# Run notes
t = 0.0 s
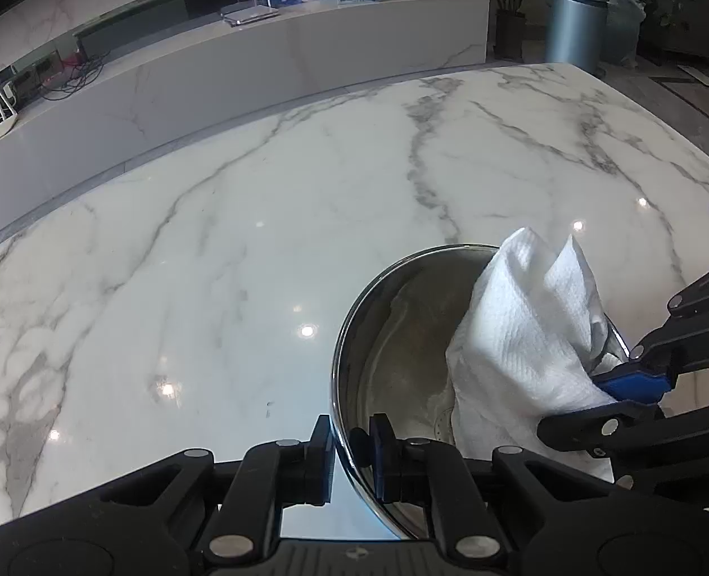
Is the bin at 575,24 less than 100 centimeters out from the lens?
no
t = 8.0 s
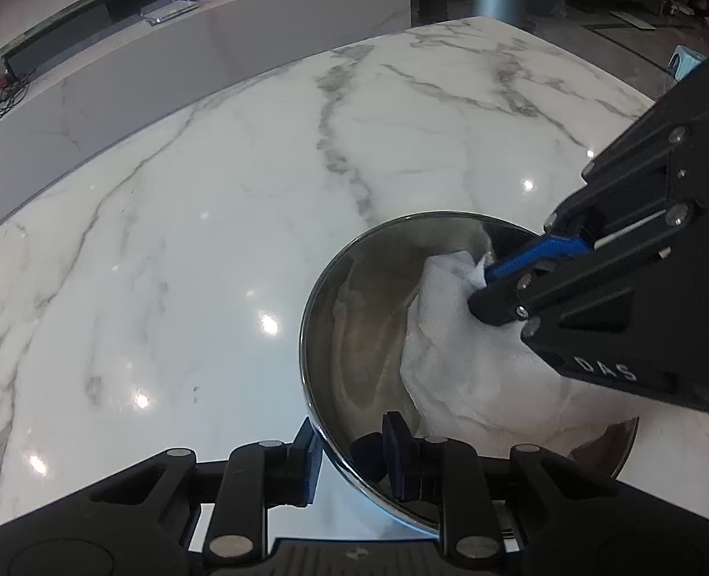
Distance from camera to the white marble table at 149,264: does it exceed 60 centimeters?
no
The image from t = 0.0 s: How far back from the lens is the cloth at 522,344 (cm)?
15.2 centimeters
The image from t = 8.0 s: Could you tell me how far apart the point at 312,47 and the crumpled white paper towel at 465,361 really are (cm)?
152.1 centimeters
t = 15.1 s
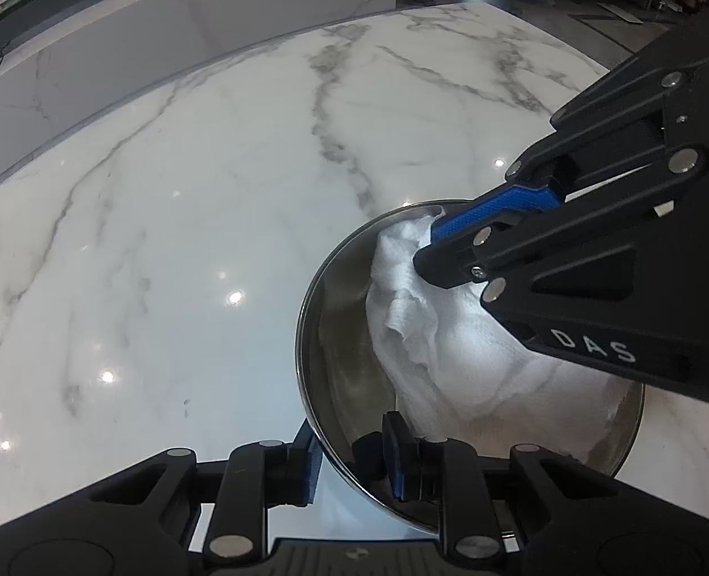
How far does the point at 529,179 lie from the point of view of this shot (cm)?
12.5 centimeters
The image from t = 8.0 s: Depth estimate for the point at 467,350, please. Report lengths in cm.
16.6 centimeters
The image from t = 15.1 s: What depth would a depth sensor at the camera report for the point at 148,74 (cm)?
110.9 centimeters
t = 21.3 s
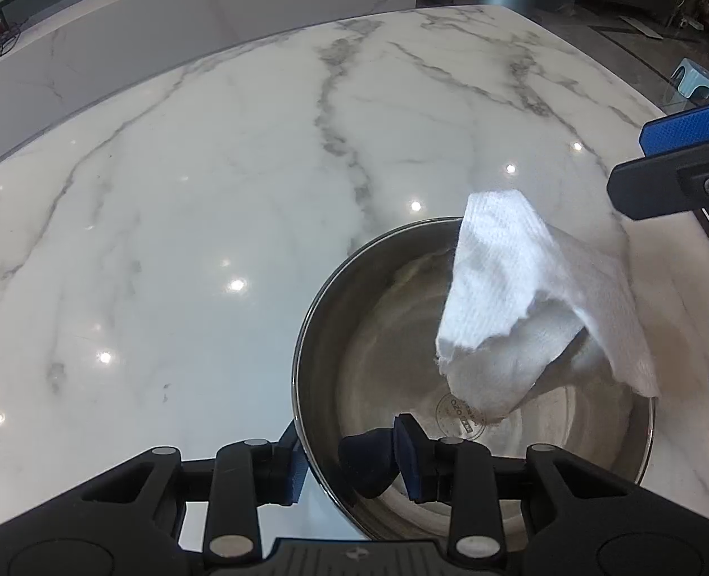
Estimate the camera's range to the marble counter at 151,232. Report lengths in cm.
24.8 centimeters
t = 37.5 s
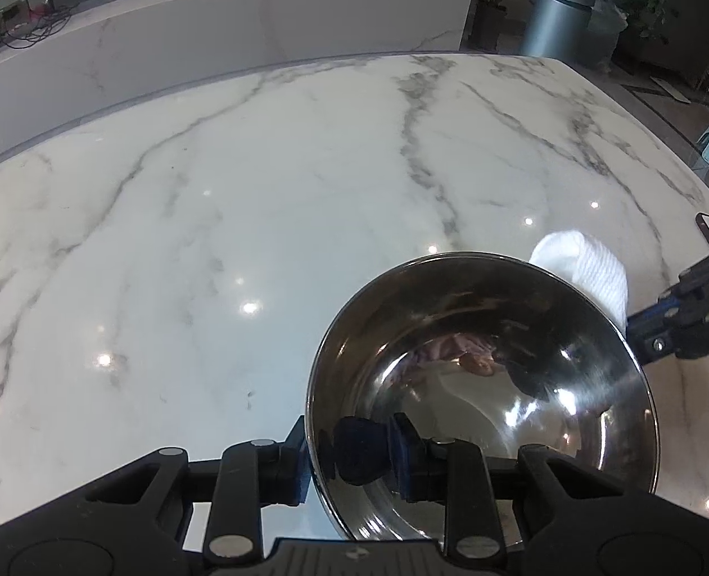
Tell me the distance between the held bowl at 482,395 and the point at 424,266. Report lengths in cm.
6.4 centimeters
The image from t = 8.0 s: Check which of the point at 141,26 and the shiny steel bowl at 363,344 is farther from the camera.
the point at 141,26
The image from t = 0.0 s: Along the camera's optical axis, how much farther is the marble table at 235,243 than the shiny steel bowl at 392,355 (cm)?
14.1 centimeters
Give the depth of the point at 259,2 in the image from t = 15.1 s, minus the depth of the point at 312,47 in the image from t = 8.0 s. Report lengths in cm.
-22.3 centimeters
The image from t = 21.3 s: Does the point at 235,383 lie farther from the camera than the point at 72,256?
no
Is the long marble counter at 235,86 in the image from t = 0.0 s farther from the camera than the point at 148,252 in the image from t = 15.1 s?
yes
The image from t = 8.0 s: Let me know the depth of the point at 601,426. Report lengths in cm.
14.4 centimeters
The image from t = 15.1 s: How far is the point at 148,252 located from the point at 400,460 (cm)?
21.7 centimeters
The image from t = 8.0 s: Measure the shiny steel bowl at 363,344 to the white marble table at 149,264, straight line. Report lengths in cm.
19.2 centimeters
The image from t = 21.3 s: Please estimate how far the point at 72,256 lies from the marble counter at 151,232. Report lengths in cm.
6.2 centimeters
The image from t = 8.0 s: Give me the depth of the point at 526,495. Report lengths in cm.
7.5 centimeters
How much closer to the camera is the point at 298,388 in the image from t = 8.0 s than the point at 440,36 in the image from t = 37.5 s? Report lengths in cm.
121.1 centimeters
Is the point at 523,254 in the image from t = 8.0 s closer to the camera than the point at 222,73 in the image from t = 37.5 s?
yes
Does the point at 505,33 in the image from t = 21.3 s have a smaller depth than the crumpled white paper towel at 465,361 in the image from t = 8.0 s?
no
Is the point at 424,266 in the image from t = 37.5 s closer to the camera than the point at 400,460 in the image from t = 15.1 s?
no
